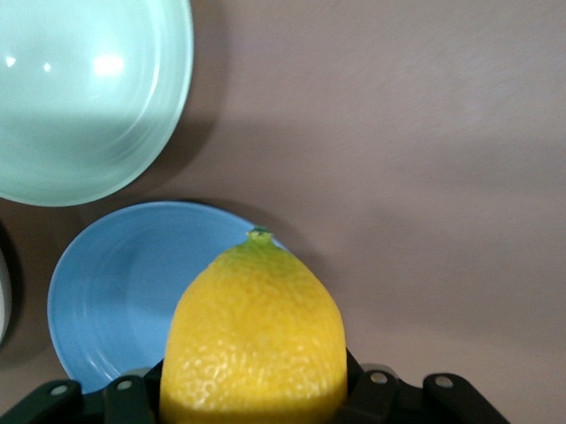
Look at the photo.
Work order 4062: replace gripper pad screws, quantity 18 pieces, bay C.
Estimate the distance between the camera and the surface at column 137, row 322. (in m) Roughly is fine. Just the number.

0.27

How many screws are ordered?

The work order lists 18 pieces.

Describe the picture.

A robot's gripper holds a yellow lemon above a plain brownish-grey surface with a pale green dish, a blue dish and the edge of something whitish at the left.

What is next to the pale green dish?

A blue dish is next to the pale green one.

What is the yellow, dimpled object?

It is a lemon.

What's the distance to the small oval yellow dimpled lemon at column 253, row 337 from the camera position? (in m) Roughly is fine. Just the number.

0.10

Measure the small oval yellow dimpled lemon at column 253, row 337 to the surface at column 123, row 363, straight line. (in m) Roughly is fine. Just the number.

0.24

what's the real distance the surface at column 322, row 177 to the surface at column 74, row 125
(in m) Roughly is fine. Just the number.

0.17

